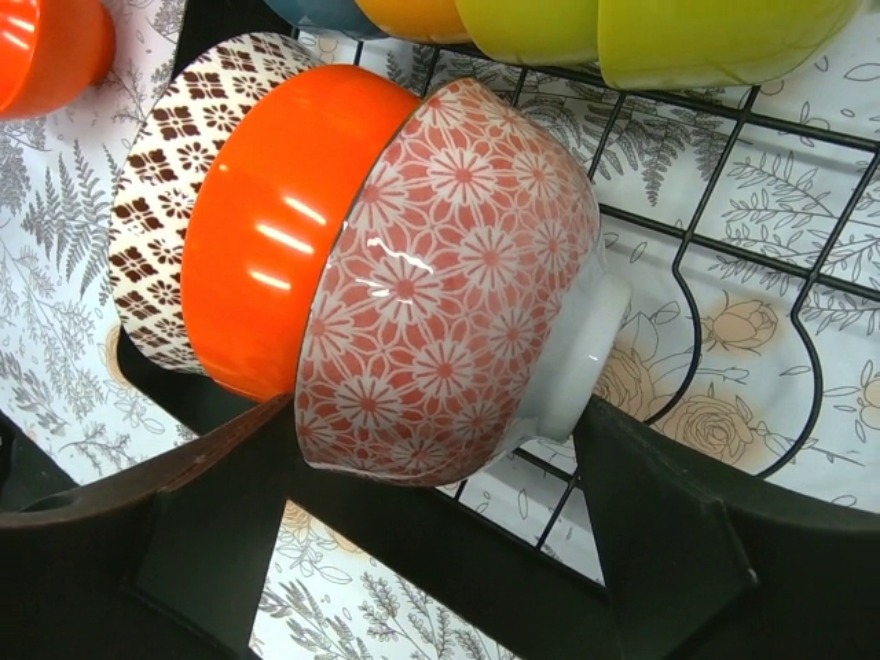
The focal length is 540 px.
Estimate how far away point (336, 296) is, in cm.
10.4
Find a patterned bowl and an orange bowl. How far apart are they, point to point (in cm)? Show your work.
Patterned bowl: pixel (212, 95), depth ≈ 13.5 cm
Orange bowl: pixel (285, 179), depth ≈ 12.7 cm
Offset in the image plane ≈ 3.1 cm
Depth offset = 13.5 - 12.7 = 0.8 cm
Distance = sqrt(offset in the image plane^2 + depth offset^2) = sqrt(3.1^2 + 0.8^2) = 3.2 cm
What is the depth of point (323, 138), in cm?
13.0
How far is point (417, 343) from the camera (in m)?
0.106
